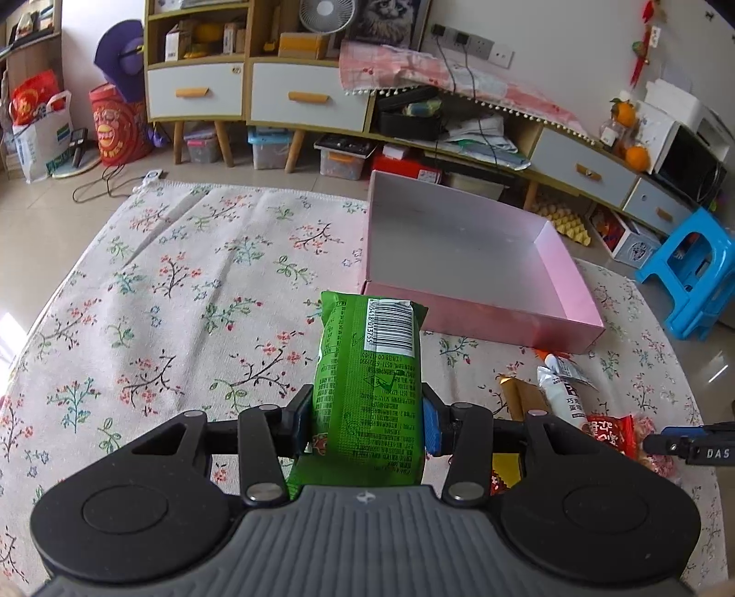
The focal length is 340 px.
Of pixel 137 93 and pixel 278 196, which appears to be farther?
pixel 137 93

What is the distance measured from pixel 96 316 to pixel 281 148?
0.925m

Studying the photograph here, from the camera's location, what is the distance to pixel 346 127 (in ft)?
2.932

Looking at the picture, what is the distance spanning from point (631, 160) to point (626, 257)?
0.414m

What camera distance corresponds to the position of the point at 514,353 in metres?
0.285

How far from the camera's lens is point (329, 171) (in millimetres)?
1031

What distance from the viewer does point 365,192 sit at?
102.0 cm

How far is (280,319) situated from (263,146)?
92.6 centimetres

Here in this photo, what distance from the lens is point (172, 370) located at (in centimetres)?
21.6

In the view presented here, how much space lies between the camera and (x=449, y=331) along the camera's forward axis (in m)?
0.281

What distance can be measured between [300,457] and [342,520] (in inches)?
2.30

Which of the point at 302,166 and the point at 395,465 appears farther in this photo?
the point at 302,166

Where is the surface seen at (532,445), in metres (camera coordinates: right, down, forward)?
(0.043, 0.034, 0.075)

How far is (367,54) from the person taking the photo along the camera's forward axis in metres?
0.761

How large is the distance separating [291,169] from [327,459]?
3.547 ft

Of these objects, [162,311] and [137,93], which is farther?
[137,93]

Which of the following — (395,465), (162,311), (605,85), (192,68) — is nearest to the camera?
(395,465)

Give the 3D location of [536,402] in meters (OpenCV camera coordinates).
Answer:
(0.124, 0.065, 0.218)

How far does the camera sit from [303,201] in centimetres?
37.0

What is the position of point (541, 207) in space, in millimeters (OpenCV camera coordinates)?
(664, -393, 1121)

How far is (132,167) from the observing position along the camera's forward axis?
962 millimetres

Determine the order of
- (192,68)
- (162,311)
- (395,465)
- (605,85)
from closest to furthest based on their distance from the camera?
1. (395,465)
2. (162,311)
3. (192,68)
4. (605,85)

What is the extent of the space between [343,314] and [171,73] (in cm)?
109.5
